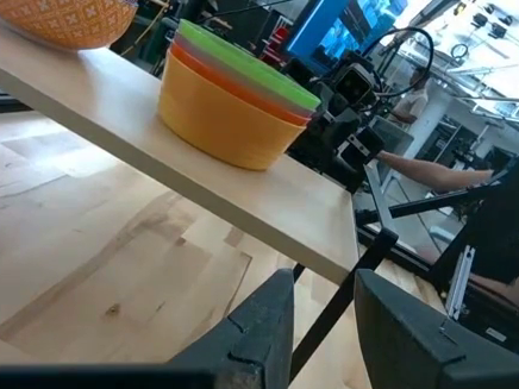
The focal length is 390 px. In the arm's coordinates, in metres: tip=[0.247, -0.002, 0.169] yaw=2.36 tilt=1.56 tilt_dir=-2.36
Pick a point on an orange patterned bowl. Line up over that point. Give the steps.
Orange patterned bowl: pixel (74, 24)
Spot straight below the gripper: below the picture
Error right in the picture ≈ -0.190 m
Error up in the picture ≈ 0.209 m
Picture right, in the arm's axes = (cos(yaw), sin(yaw)) = (cos(2.36), sin(2.36)) = (-0.710, 0.704)
Picture up, in the arm's axes = (-sin(yaw), cos(yaw)) = (-0.704, -0.710)
Move = error right × picture right + error up × picture up = -0.190 × (-0.710, 0.704) + 0.209 × (-0.704, -0.710) = (-0.012, -0.282) m
New position = tip + move = (0.247, -0.002) + (-0.012, -0.282) = (0.235, -0.284) m
Length of the move = √((-0.012)² + (-0.282)²) = 0.282 m
Lined up before moving (within 0.02 m)? 0.282 ≥ 0.02, so no
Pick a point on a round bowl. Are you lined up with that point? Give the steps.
Round bowl: pixel (245, 137)
Spot straight below the gripper: below the picture
Error right in the picture ≈ -0.045 m
Error up in the picture ≈ 0.168 m
Picture right, in the arm's axes = (cos(yaw), sin(yaw)) = (cos(2.36), sin(2.36)) = (-0.710, 0.704)
Picture up, in the arm's axes = (-sin(yaw), cos(yaw)) = (-0.704, -0.710)
Move = error right × picture right + error up × picture up = -0.045 × (-0.710, 0.704) + 0.168 × (-0.704, -0.710) = (-0.086, -0.151) m
New position = tip + move = (0.247, -0.002) + (-0.086, -0.151) = (0.161, -0.153) m
Length of the move = √((-0.086)² + (-0.151)²) = 0.174 m
Lined up (within 0.02 m)? 0.174 ≥ 0.02, so no
